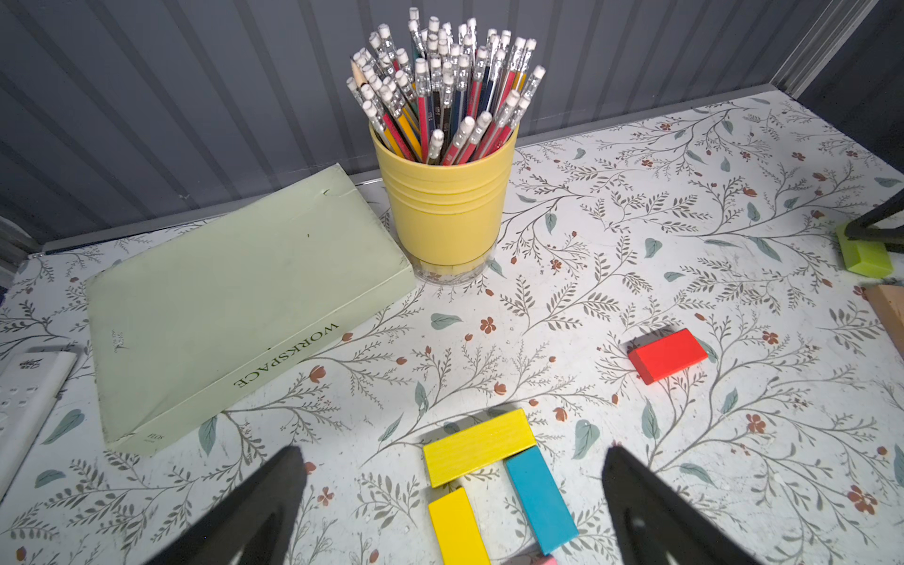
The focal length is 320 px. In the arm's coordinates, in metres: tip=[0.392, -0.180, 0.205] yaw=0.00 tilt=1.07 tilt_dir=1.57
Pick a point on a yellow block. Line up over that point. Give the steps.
Yellow block: at (497, 438)
Where the gripper would land: (451, 492)
Offset right in the image ~ 0.037 m
Offset up in the image ~ 0.035 m
Image right, in the arm's axes = (cos(yaw), sin(yaw)) = (cos(0.00), sin(0.00)) = (1.000, 0.000)
Image up, in the arm's axes = (-sin(yaw), cos(yaw)) = (0.000, 1.000)
Move = offset right * image right + offset up * image up = 0.037 * (1.000, 0.000) + 0.035 * (0.000, 1.000) = (0.037, 0.035) m
New position = tip + move = (0.392, -0.180) + (0.037, 0.035) = (0.429, -0.145) m
Distance to move = sqrt(0.037**2 + 0.035**2) = 0.051 m
Lined up to begin with (within 0.02 m)? 0.051 >= 0.02, so no
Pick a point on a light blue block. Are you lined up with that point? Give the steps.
Light blue block: at (547, 512)
Where the gripper would land: (451, 492)
Offset right in the image ~ 0.071 m
Offset up in the image ~ -0.012 m
Image right, in the arm's axes = (cos(yaw), sin(yaw)) = (cos(0.00), sin(0.00)) = (1.000, 0.000)
Image up, in the arm's axes = (-sin(yaw), cos(yaw)) = (0.000, 1.000)
Move = offset right * image right + offset up * image up = 0.071 * (1.000, 0.000) + (-0.012) * (0.000, 1.000) = (0.071, -0.012) m
New position = tip + move = (0.392, -0.180) + (0.071, -0.012) = (0.463, -0.192) m
Distance to move = sqrt(0.071**2 + (-0.012)**2) = 0.072 m
Lined up (within 0.02 m)? 0.072 >= 0.02, so no
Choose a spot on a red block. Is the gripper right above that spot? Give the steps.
Red block: at (673, 354)
Where the gripper would land: (451, 492)
Offset right in the image ~ 0.203 m
Offset up in the image ~ 0.100 m
Image right, in the arm's axes = (cos(yaw), sin(yaw)) = (cos(0.00), sin(0.00)) = (1.000, 0.000)
Image up, in the arm's axes = (-sin(yaw), cos(yaw)) = (0.000, 1.000)
Move = offset right * image right + offset up * image up = 0.203 * (1.000, 0.000) + 0.100 * (0.000, 1.000) = (0.203, 0.100) m
New position = tip + move = (0.392, -0.180) + (0.203, 0.100) = (0.595, -0.080) m
Distance to move = sqrt(0.203**2 + 0.100**2) = 0.226 m
Lined up (within 0.02 m)? 0.226 >= 0.02, so no
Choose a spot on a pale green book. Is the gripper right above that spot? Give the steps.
Pale green book: at (240, 297)
Where the gripper would land: (451, 492)
Offset right in the image ~ -0.201 m
Offset up in the image ~ 0.146 m
Image right, in the arm's axes = (cos(yaw), sin(yaw)) = (cos(0.00), sin(0.00)) = (1.000, 0.000)
Image up, in the arm's axes = (-sin(yaw), cos(yaw)) = (0.000, 1.000)
Move = offset right * image right + offset up * image up = -0.201 * (1.000, 0.000) + 0.146 * (0.000, 1.000) = (-0.201, 0.146) m
New position = tip + move = (0.392, -0.180) + (-0.201, 0.146) = (0.191, -0.034) m
Distance to move = sqrt((-0.201)**2 + 0.146**2) = 0.248 m
Lined up (within 0.02 m)? 0.248 >= 0.02, so no
